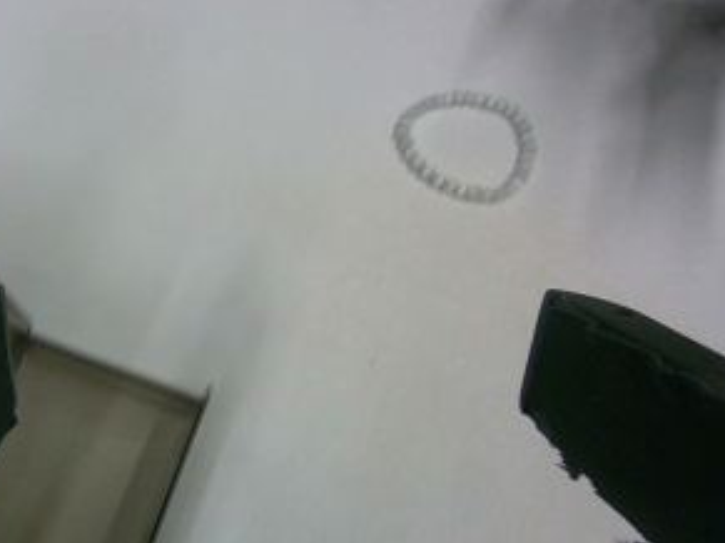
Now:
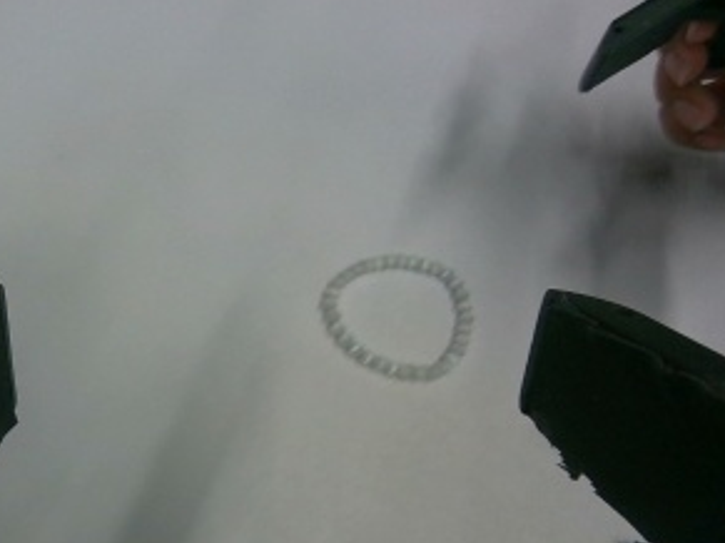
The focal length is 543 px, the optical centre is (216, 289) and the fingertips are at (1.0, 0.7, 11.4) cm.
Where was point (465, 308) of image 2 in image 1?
[528, 140]
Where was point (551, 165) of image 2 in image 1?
[611, 15]
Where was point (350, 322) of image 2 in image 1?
[421, 149]
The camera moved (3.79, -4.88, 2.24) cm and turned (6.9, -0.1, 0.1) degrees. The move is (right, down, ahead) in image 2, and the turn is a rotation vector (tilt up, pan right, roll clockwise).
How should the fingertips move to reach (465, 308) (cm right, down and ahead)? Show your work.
In image 1: (528, 140)
Lens distortion: small
Corrected for the turn = (528, 140) rotated by (-6.9, 0.1, -0.1) degrees = (521, 208)
Shift in y = 208 - 308 = -100 px
Pixels from centre = 208 - 289 = -81 px
Depth = (focal length * move down - pixels from centre * move ahead) / shift = (543 * (-4.88) - (-81) * 2.24) / (-100) = (-2649.84 - (-181.44)) / (-100) = -2468.4 / (-100) = 24.7 cm
Right of the camera = (x - centre x) * depth / focal length = (465 - 216) * 24.7 / 543 = 11.3 cm
Down from the camera = (y - centre y) * depth / focal length = (308 - 289) * 24.7 / 543 = 0.9 cm
Offset = (right, down, depth) - fingertips = (11.3, 0.9, 24.7) - (1.0, 0.7, 11.4) = (10.3, 0.2, 13.3) cm
Between the fingers? no
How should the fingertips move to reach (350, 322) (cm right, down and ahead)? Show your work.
In image 1: (421, 149)
Lens distortion: small
Corrected for the turn = (421, 149) rotated by (-6.9, 0.1, -0.1) degrees = (417, 217)
Shift in y = 217 - 322 = -105 px
Pixels from centre = 217 - 289 = -72 px
Depth = (focal length * move down - pixels from centre * move ahead) / shift = (543 * (-4.88) - (-72) * 2.24) / (-105) = (-2649.84 - (-161.28)) / (-105) = -2488.56 / (-105) = 23.7 cm
Right of the camera = (x - centre x) * depth / focal length = (350 - 216) * 23.7 / 543 = 5.8 cm
Down from the camera = (y - centre y) * depth / focal length = (322 - 289) * 23.7 / 543 = 1.4 cm
Offset = (right, down, depth) - fingertips = (5.8, 1.4, 23.7) - (1.0, 0.7, 11.4) = (4.8, 0.7, 12.3) cm
Between the fingers? no
